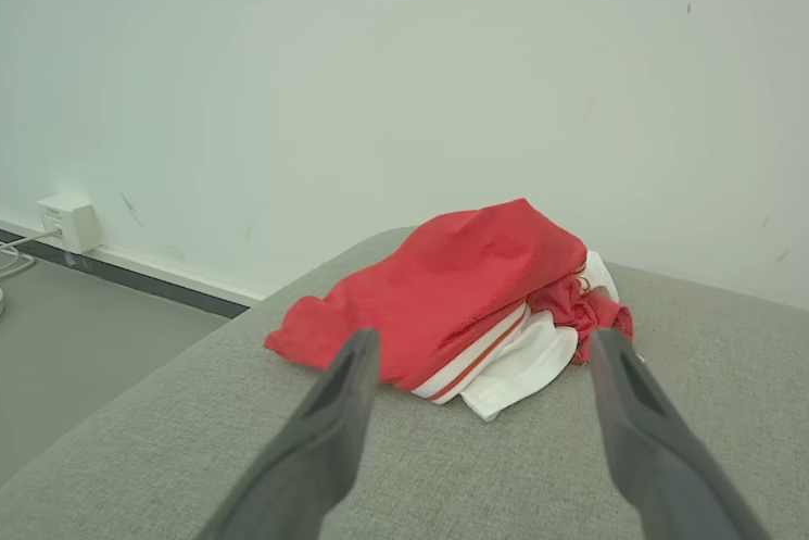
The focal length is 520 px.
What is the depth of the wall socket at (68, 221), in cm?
90.4
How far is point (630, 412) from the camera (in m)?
0.08
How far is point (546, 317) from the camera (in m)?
0.34
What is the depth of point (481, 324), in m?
0.31
